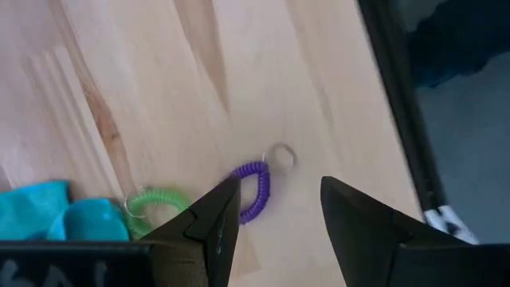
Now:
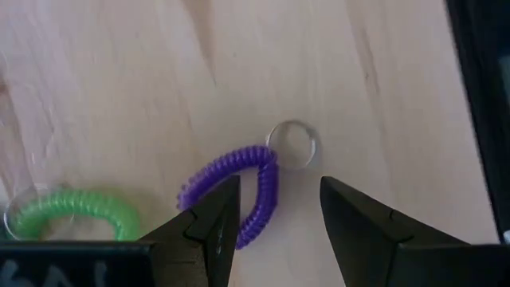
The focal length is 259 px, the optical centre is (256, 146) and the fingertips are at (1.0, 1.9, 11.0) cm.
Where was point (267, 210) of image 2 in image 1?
[264, 198]
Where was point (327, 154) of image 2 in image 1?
[302, 163]
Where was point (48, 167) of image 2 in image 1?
[142, 176]
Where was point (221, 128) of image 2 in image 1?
[234, 150]
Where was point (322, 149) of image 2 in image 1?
[298, 161]
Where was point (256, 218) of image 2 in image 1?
[258, 203]
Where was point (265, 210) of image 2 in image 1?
[263, 199]
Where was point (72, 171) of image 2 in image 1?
[155, 178]
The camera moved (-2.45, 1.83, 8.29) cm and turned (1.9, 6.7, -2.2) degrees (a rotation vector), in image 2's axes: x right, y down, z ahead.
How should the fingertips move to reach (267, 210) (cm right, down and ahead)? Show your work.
In image 1: (264, 198)
Lens distortion: small
With the camera's turn undone = (264, 198) rotated by (-1.9, -6.7, 2.2) degrees = (231, 207)
Parallax in x = 231 − 267 = -36 px
Pixels from centre = 231 − 256 = -25 px
Depth = (focal length × move right − pixels from centre × move ahead) / parallax = (259 × (-2.45) − (-25) × 8.29) / (-36) = (-634.55 − (-207.25)) / (-36) = -427.3 / (-36) = 11.9 cm
Right of the camera = (x − centre x) × depth / focal length = (267 − 256) × 11.9 / 259 = 0.5 cm
Down from the camera = (y − centre y) × depth / focal length = (210 − 146) × 11.9 / 259 = 2.9 cm
Offset = (right, down, depth) − fingertips = (0.5, 2.9, 11.9) − (1.0, 1.9, 11.0) = (-0.5, 1.0, 0.9) cm
If I closed now, would that point be between the fingertips? maybe
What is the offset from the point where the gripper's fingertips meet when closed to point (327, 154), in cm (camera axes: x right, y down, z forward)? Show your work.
In image 1: (302, 163)
Lens distortion: small
With the camera's turn undone = (302, 163) rotated by (-1.9, -6.7, 2.2) degrees = (271, 173)
Parallax in x = 271 − 327 = -56 px
Pixels from centre = 271 − 256 = 15 px
Depth = (focal length × move right − pixels from centre × move ahead) / parallax = (259 × (-2.45) − 15 × 8.29) / (-56) = (-634.55 − 124.35) / (-56) = -758.9 / (-56) = 13.6 cm
Right of the camera = (x − centre x) × depth / focal length = (327 − 256) × 13.6 / 259 = 3.7 cm
Down from the camera = (y − centre y) × depth / focal length = (154 − 146) × 13.6 / 259 = 0.4 cm
Offset = (right, down, depth) − fingertips = (3.7, 0.4, 13.6) − (1.0, 1.9, 11.0) = (2.7, -1.5, 2.6) cm
If I closed now, would that point be between the fingertips? no
